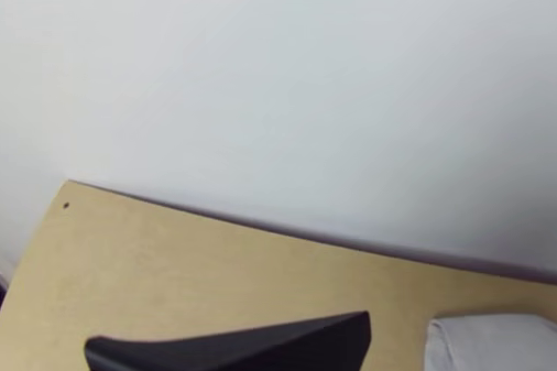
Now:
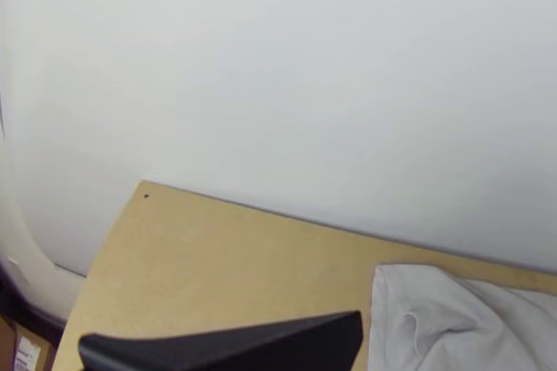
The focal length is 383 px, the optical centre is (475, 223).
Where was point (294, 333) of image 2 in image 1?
on the gripper
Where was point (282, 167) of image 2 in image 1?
[246, 146]
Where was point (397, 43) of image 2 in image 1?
out of view
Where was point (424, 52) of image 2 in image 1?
out of view
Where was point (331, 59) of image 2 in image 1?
out of view
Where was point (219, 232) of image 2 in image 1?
[153, 267]
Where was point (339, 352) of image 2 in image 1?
on the gripper
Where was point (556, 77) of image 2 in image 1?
out of view
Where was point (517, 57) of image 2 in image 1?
out of view
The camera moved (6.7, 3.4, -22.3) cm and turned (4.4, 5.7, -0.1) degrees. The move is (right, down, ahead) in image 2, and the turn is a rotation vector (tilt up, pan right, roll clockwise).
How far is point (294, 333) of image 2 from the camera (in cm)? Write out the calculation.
In image 1: it moves with the camera, so can't triangulate
Estimated depth ≈ 6.8 cm
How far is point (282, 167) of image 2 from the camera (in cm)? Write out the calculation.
In image 1: (246, 146)
Lens distortion: too large to triangulate
Estimated depth ≈ 42.6 cm
